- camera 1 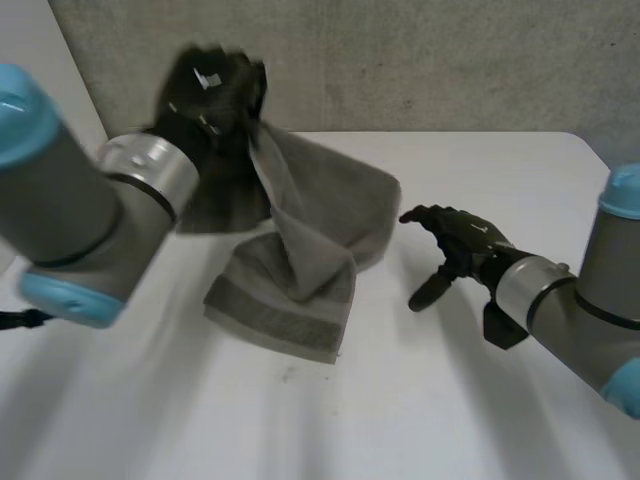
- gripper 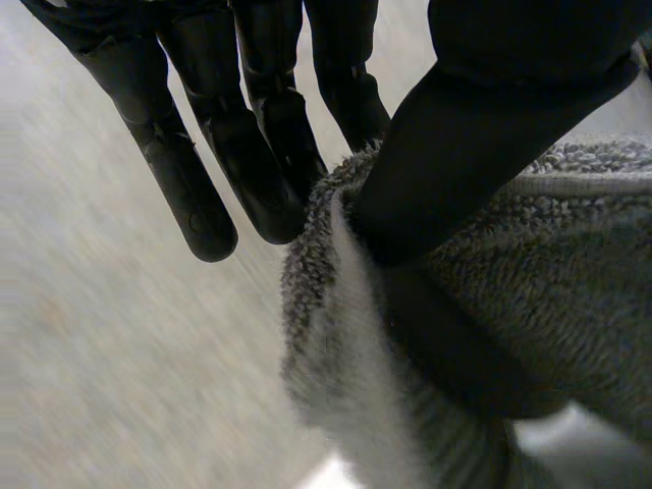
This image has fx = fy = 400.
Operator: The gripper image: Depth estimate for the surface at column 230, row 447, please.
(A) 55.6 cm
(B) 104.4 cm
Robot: (A) 55.6 cm
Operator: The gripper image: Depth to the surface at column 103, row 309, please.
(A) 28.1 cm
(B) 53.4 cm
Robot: (B) 53.4 cm
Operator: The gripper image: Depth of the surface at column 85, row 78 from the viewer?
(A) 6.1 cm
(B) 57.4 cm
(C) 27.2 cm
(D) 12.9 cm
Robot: (B) 57.4 cm
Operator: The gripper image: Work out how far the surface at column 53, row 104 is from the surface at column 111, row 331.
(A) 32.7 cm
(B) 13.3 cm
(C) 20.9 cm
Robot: (A) 32.7 cm
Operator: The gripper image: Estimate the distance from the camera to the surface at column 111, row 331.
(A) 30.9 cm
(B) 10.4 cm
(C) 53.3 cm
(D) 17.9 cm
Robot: (C) 53.3 cm
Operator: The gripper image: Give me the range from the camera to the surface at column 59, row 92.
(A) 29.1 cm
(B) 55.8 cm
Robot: (B) 55.8 cm
